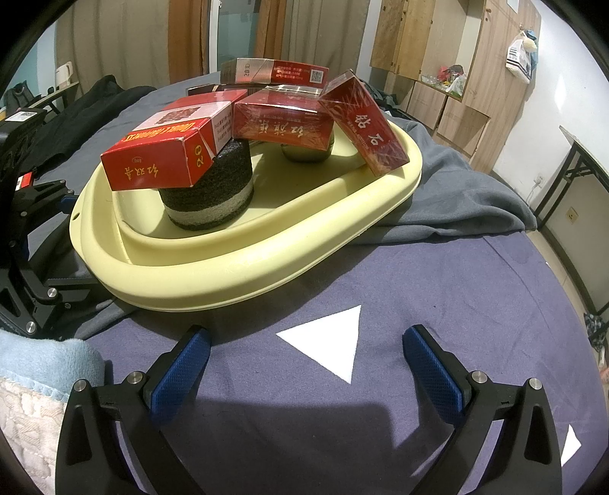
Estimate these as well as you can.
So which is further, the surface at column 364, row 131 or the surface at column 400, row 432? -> the surface at column 364, row 131
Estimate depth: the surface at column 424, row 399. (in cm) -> roughly 9.7 cm
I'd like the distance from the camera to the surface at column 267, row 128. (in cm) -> roughly 12.9 cm
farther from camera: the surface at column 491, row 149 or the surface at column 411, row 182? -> the surface at column 491, row 149
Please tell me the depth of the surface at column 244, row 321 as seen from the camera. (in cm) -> roughly 12.4 cm
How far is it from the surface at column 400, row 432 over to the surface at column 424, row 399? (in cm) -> roughly 2.2 cm
